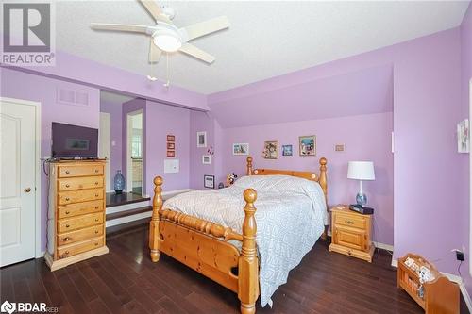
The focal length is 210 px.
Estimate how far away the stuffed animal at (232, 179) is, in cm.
468.4
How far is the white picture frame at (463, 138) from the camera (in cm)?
200.0
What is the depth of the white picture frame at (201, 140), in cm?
540.4
